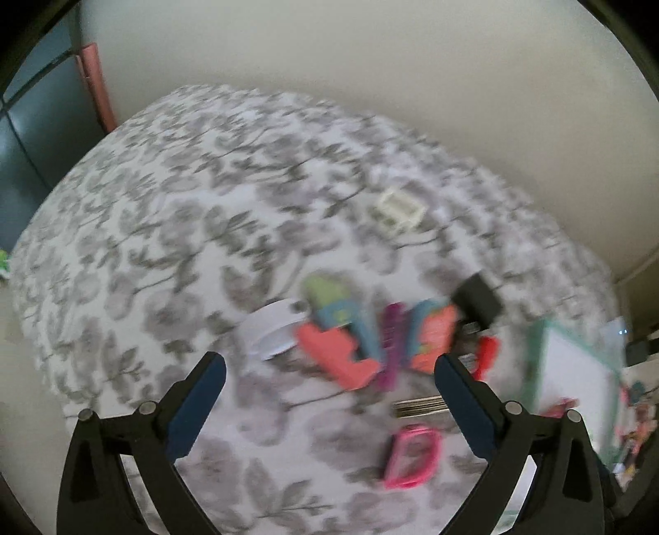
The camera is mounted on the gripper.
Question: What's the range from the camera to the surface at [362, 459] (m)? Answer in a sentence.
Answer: The distance between the lens and the surface at [362, 459] is 0.174 m.

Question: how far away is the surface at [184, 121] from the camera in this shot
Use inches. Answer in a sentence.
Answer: Looking through the camera, the surface at [184, 121] is about 14.9 in away.

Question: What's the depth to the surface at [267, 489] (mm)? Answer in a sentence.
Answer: In camera coordinates, the surface at [267, 489] has a depth of 155 mm.

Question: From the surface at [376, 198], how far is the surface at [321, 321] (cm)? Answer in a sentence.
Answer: distance from the surface at [376, 198] to the surface at [321, 321] is roughly 17.4 cm

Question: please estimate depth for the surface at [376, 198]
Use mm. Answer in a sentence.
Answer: The range from the camera to the surface at [376, 198] is 296 mm.

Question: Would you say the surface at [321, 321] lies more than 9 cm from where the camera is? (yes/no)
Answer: Yes

